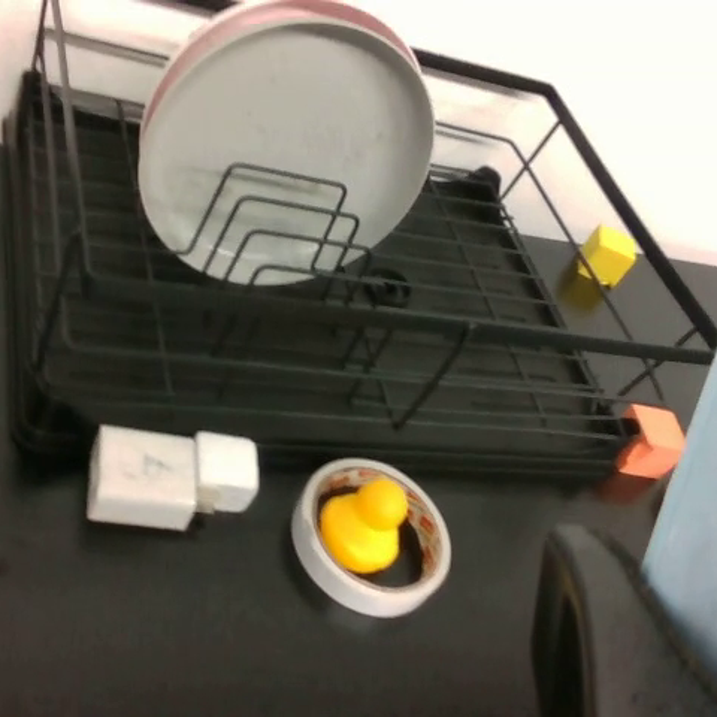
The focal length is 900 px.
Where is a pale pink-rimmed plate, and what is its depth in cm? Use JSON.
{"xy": [289, 142], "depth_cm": 60.0}
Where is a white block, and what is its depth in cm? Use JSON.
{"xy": [171, 477], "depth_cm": 49.2}
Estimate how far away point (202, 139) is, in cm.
58.5
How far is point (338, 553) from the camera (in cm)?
51.0
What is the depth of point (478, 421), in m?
0.620
